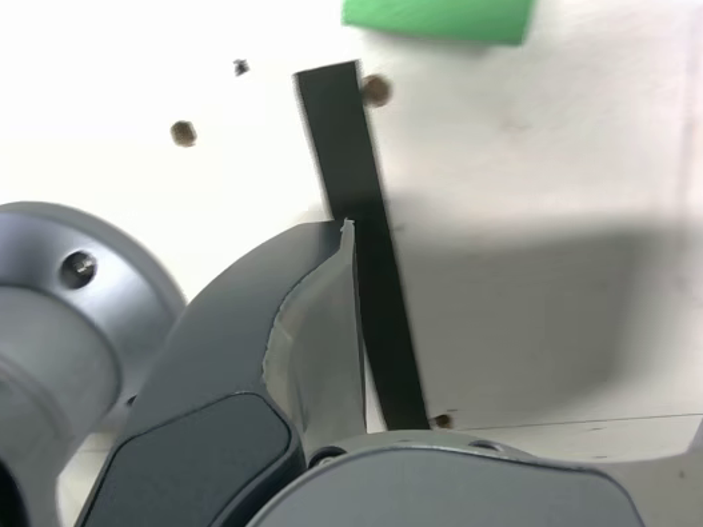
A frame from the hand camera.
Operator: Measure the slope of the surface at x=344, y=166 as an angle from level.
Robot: Approx. 0 degrees.
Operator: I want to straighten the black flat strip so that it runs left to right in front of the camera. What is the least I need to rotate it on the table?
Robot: Approx. 77 degrees.
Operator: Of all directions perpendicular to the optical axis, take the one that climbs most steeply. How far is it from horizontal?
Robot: Approx. 29 degrees.
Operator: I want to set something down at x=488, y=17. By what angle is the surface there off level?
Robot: Approx. 1 degree.
